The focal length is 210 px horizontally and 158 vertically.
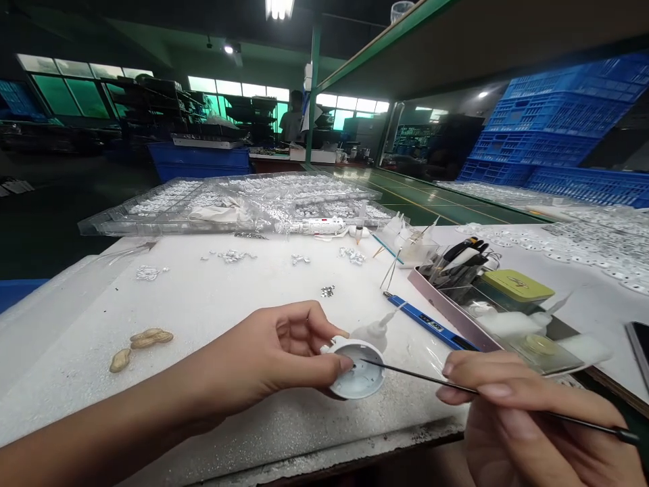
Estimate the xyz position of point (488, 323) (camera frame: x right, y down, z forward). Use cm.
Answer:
(17.9, 11.6, 23.9)

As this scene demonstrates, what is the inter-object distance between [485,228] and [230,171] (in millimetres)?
1788

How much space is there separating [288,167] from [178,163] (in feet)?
2.637

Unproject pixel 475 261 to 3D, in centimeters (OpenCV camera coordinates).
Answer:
(18.9, 3.0, 27.2)

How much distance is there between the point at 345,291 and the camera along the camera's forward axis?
307 millimetres

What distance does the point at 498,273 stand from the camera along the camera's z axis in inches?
11.59

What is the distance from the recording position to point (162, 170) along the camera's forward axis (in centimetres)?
151.4

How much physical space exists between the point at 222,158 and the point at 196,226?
147.6 cm

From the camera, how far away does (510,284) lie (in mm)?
272

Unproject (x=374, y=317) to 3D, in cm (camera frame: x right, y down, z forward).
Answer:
(6.2, 12.3, 27.0)

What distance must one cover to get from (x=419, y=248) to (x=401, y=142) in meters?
7.626

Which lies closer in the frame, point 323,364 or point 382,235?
point 323,364

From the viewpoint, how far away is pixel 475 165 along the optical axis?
1570mm

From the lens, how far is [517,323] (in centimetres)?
23.8

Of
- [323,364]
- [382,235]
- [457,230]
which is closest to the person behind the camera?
[323,364]

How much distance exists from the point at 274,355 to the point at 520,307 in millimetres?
305

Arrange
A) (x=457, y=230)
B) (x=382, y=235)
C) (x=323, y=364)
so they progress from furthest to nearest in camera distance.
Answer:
(x=457, y=230)
(x=382, y=235)
(x=323, y=364)

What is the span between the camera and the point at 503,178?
4.674ft

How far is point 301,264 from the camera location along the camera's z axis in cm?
35.5

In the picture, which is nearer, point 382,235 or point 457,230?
point 382,235

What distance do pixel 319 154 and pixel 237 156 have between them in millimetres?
670

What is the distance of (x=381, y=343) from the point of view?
7.83 inches
